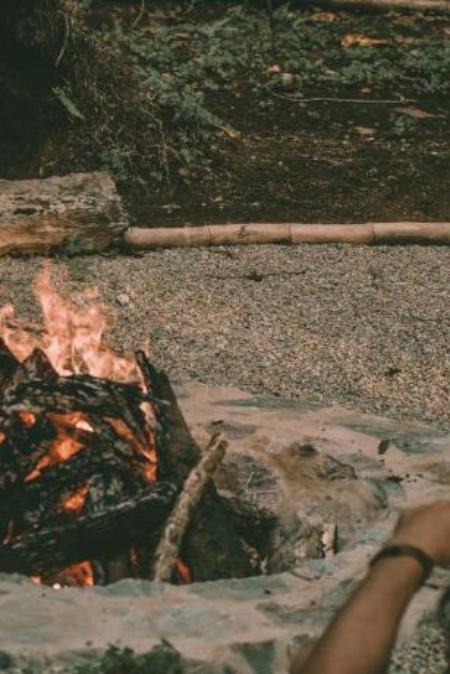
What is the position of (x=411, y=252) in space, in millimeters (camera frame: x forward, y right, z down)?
(7203, 894, -404)

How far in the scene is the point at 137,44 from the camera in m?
9.87

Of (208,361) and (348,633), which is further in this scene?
(208,361)

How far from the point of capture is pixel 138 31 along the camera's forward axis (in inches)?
405

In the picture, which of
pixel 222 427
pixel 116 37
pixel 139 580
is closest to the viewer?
pixel 139 580

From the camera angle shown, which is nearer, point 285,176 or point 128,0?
point 285,176

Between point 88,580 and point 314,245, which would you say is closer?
point 88,580

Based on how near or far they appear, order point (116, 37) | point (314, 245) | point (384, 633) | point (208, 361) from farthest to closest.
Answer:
point (116, 37) → point (314, 245) → point (208, 361) → point (384, 633)

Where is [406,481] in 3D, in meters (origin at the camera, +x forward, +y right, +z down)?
(4.39, 0.54, 0.43)

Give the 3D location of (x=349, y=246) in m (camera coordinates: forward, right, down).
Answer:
(7.26, 0.60, -0.44)

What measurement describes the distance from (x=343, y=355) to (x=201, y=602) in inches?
96.1

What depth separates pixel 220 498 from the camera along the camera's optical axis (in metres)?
4.26

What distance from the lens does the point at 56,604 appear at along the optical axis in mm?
3571

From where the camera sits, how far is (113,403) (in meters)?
4.28

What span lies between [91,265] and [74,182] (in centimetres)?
59

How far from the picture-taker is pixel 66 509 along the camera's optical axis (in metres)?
4.07

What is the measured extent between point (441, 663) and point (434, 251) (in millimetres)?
3895

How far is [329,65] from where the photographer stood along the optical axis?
32.9 feet

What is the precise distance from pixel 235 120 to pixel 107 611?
581 centimetres

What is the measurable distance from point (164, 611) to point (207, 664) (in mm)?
210

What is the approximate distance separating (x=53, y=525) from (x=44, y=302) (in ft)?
3.79

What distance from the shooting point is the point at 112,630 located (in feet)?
11.4

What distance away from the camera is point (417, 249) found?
7.25 meters
